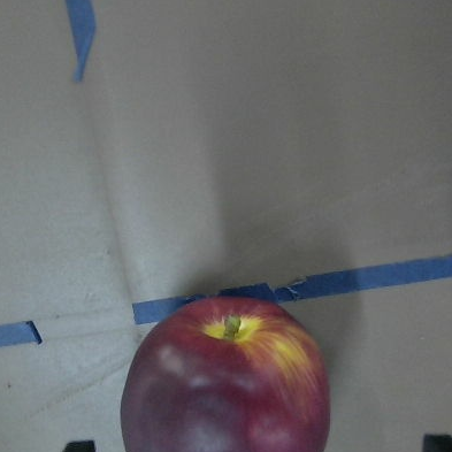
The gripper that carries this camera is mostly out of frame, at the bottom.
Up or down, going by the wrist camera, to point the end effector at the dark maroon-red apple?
Up
